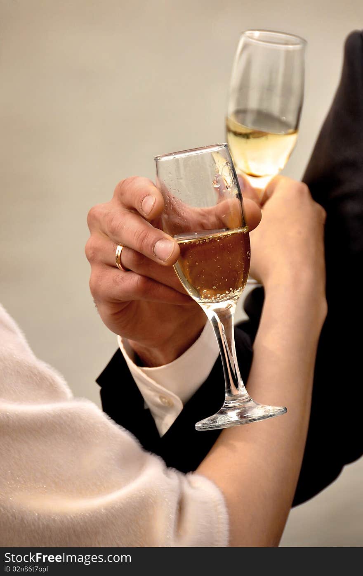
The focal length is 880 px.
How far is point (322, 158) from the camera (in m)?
0.848
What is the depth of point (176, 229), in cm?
57.0
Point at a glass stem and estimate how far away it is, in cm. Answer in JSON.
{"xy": [227, 351], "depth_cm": 58.9}
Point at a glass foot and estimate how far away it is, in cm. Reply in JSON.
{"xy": [239, 414], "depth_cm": 57.2}
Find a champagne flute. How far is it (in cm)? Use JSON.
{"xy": [212, 259], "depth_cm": 56.2}
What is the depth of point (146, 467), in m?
0.581
